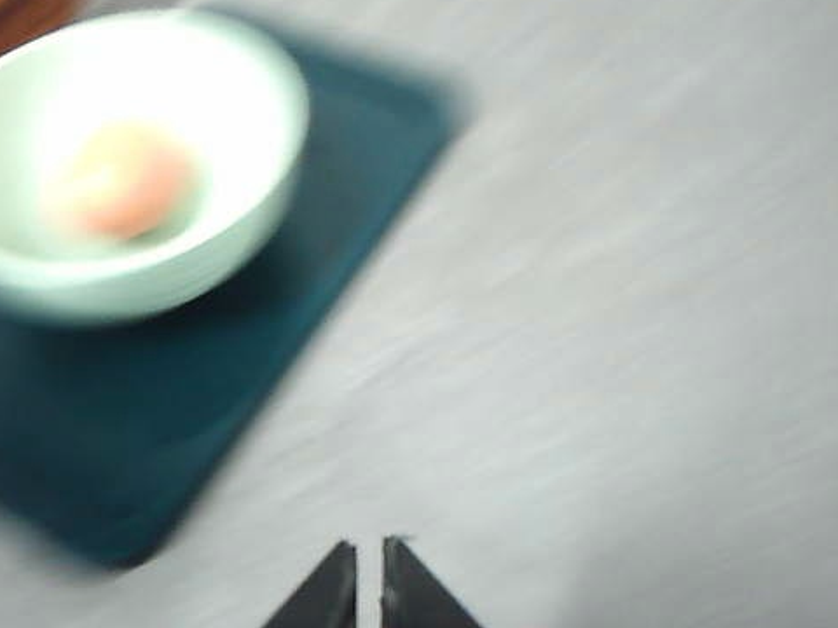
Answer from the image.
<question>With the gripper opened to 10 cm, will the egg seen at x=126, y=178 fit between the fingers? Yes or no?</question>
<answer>Yes.</answer>
